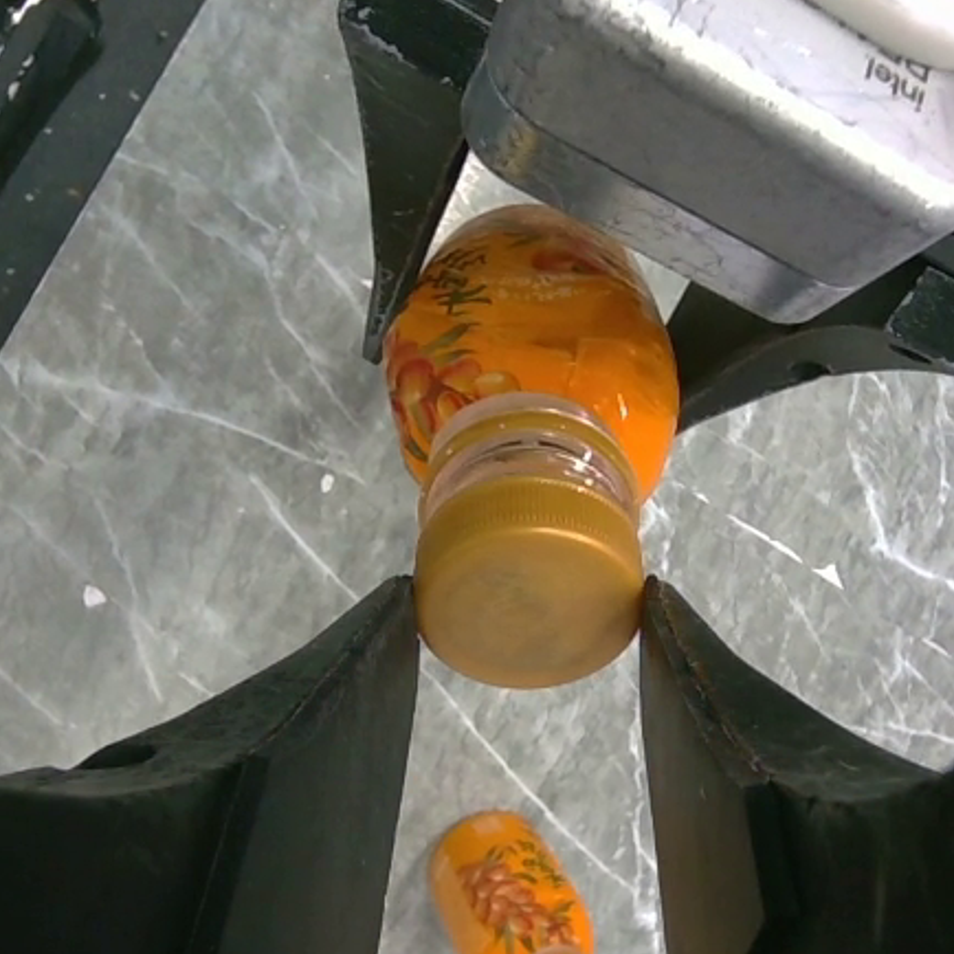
Is the breadth of the cap @ (528, 566) smaller than 8.1 cm?
1) No
2) Yes
2
How wide is the bottle @ (528, 350), so I know how far to open the claw?
1) 15.6 cm
2) 5.5 cm
3) 9.3 cm
2
Ranking the cap @ (528, 566) and the bottle @ (528, 350) by distance from the camera, which comes out farther?
1) the bottle
2) the cap
1
